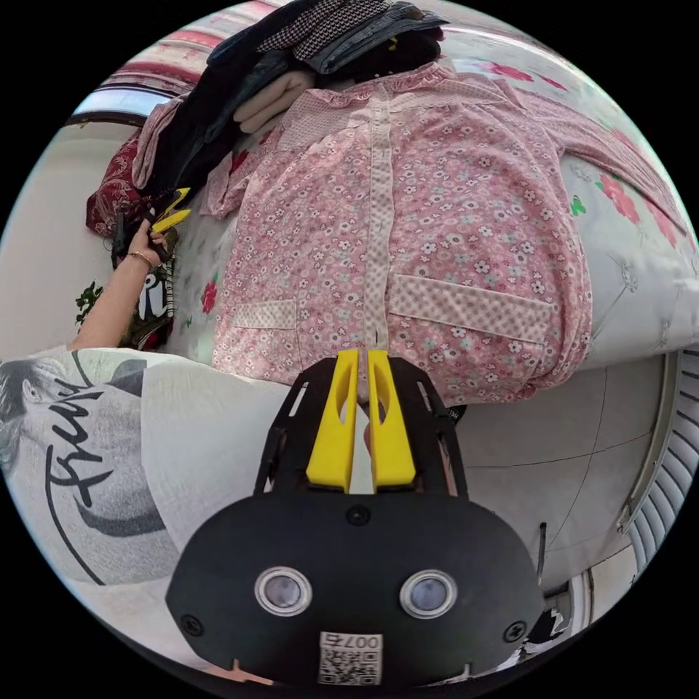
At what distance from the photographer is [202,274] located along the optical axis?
39.0 cm

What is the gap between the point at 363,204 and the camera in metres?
0.190

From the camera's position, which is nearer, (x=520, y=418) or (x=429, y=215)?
(x=429, y=215)

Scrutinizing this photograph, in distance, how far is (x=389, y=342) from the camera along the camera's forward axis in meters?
0.196

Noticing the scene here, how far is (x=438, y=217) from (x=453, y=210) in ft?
0.055

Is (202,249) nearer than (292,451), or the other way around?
(292,451)

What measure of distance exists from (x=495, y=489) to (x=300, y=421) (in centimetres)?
116.2

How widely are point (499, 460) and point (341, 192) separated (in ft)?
3.648

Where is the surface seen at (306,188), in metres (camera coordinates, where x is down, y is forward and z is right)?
(-0.228, 0.220, -0.062)

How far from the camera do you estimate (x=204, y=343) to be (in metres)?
0.376

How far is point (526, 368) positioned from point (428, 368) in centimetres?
9.8

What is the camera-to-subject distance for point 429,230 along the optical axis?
161mm

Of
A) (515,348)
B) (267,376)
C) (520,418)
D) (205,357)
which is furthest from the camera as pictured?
(520,418)

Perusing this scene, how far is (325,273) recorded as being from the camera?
21.6cm

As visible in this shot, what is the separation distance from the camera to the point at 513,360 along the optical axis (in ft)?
0.493

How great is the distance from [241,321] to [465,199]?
1.085ft

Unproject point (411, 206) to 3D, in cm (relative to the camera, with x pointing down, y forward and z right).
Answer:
(-15.3, 17.1, 6.2)

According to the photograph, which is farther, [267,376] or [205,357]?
[205,357]

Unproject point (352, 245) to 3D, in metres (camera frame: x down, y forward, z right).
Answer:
(-0.117, 0.200, 0.002)

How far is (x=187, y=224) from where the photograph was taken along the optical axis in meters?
0.484

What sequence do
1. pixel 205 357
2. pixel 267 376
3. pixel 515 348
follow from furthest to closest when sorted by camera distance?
pixel 205 357
pixel 267 376
pixel 515 348

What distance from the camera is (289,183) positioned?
23.0cm

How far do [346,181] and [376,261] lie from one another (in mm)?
124
